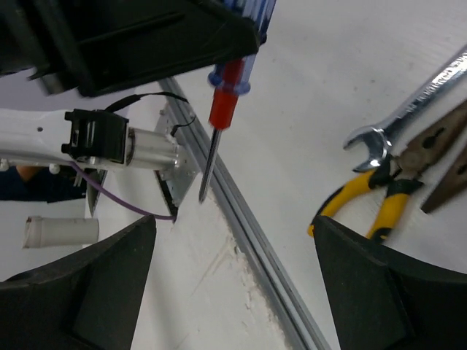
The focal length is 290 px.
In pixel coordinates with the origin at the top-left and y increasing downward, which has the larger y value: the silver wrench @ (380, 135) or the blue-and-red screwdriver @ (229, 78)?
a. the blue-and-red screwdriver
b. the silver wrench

b. the silver wrench

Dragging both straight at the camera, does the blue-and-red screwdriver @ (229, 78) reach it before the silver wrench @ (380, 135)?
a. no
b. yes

b. yes

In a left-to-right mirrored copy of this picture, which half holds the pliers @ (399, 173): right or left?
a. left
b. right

a. left

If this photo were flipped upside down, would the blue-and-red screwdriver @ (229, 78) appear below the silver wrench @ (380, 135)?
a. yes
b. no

a. yes

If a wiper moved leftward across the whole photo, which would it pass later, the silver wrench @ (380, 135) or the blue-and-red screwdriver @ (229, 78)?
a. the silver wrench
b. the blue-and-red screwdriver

b. the blue-and-red screwdriver

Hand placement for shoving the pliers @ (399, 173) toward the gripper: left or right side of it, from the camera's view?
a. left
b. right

b. right

